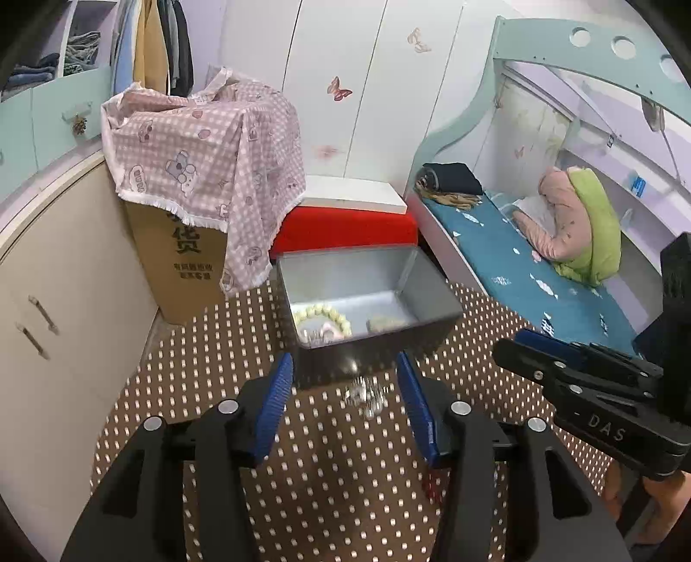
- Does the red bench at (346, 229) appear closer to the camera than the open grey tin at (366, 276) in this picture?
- no
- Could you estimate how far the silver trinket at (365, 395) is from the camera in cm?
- Approximately 21.2 centimetres.
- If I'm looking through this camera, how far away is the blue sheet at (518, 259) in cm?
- Close to 104.5 centimetres.
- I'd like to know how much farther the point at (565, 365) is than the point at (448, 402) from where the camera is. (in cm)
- My estimate is 2.6 centimetres.
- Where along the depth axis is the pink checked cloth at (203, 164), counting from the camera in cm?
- That's 53.6 centimetres.
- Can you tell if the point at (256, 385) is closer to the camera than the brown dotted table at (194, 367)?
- yes
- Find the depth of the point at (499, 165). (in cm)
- I'd say 141.1 centimetres.
